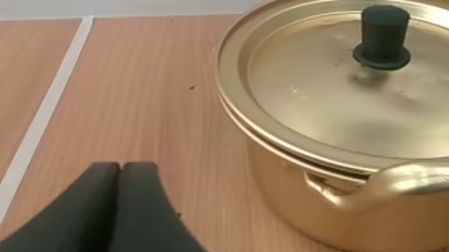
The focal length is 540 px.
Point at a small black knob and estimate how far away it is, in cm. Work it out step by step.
Position in the image: (386, 22)
Edge pixels: (381, 6), (381, 69)
Size in pixels = 69 - 6 = 63 px
Actual size ≈ 3.1 cm
Distance from the camera = focal length · actual size / size in pixels = 540 · 3.1 / 63 = 26.6 cm
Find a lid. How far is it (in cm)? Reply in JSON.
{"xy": [324, 77], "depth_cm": 26.6}
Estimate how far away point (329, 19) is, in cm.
32.0
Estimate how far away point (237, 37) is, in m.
0.306
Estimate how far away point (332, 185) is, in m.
0.223
